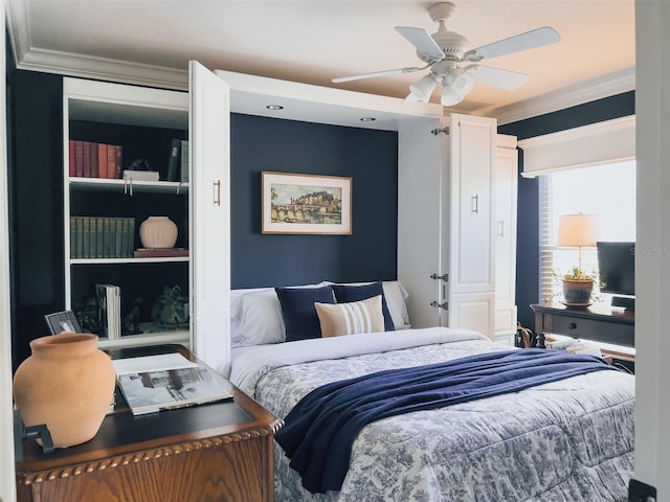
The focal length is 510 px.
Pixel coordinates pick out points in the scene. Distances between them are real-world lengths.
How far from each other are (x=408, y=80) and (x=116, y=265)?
2.45 metres

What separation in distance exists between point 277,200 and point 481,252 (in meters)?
1.70

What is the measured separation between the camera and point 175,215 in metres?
3.59

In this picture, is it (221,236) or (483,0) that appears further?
(221,236)

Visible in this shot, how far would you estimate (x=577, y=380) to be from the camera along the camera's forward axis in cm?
249

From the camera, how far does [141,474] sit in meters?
1.25

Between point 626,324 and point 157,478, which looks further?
point 626,324

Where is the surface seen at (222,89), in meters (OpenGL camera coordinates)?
(-0.69, 0.99, -3.12)

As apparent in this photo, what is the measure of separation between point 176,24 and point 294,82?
44.6 inches

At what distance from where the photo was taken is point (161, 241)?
10.5 ft

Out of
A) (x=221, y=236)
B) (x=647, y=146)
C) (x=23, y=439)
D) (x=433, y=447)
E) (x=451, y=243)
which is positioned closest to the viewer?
(x=647, y=146)

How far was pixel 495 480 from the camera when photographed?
1.87 metres

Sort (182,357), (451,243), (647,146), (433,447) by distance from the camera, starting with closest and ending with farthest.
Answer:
1. (647,146)
2. (433,447)
3. (182,357)
4. (451,243)

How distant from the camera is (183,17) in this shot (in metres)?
2.71

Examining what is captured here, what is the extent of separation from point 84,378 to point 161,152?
8.62 ft

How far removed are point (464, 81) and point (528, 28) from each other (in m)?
0.66

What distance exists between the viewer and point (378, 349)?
3.13 metres

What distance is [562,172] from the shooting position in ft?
14.6

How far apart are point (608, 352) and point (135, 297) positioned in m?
3.68

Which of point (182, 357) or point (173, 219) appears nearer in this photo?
point (182, 357)

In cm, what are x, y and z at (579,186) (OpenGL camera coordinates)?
(216, 57, -452)

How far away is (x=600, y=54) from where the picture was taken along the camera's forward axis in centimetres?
329

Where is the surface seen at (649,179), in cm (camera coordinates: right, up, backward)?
(33, 8, -53)
